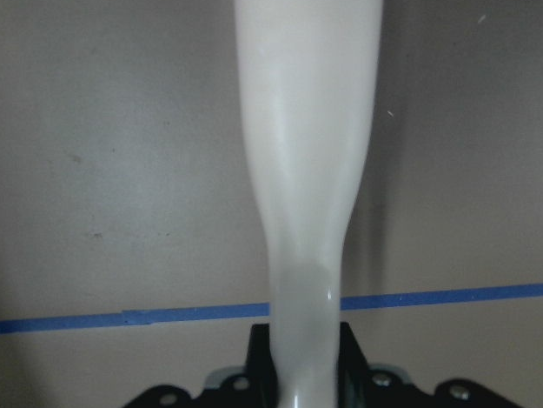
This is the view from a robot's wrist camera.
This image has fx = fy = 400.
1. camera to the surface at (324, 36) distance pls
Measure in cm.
Roughly 12.4 centimeters.
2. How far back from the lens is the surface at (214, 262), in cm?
Roughly 23.6 centimeters.
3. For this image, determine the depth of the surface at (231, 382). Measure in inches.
Roughly 4.4 inches.
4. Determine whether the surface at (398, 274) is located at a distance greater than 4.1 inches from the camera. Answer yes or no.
Yes.
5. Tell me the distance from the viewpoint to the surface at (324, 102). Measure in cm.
Roughly 12.7 centimeters.
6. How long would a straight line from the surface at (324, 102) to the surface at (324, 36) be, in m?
Roughly 0.020 meters.
